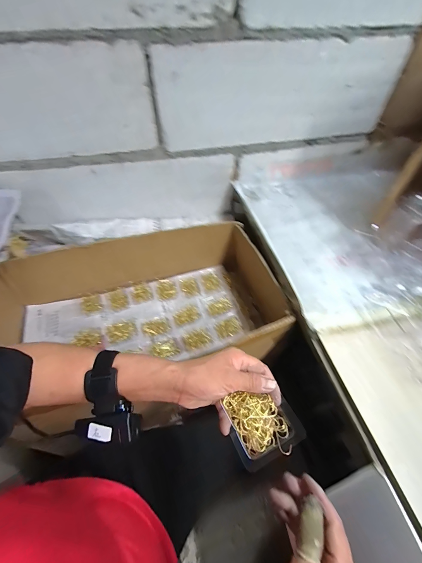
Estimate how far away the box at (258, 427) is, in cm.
28.7
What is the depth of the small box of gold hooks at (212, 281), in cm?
72.9
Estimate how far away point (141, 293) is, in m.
0.694
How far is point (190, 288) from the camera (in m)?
0.717
